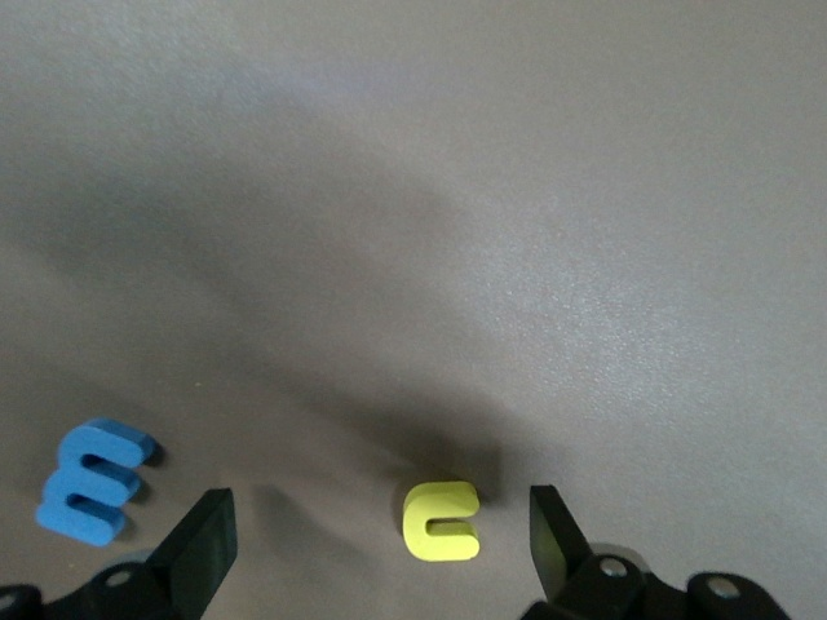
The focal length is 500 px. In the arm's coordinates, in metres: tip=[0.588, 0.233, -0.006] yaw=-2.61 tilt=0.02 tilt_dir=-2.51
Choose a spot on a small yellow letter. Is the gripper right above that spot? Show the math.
Small yellow letter: pixel (418, 523)
Spot straight below the gripper: (383, 493)
Error right in the image ≈ 0.012 m
Error up in the image ≈ -0.006 m
Image right, in the arm's axes = (cos(yaw), sin(yaw)) = (cos(-2.61), sin(-2.61)) = (-0.862, -0.507)
Image up, in the arm's axes = (-sin(yaw), cos(yaw)) = (0.507, -0.862)
Move = error right * image right + error up * image up = 0.012 * (-0.862, -0.507) + (-0.006) * (0.507, -0.862) = (-0.013, -0.001) m
New position = tip + move = (0.588, 0.233) + (-0.013, -0.001) = (0.575, 0.232) m
Distance to move = sqrt((-0.013)^2 + (-0.001)^2) = 0.013 m
Lined up (within 0.02 m)? 0.013 < 0.02, so yes
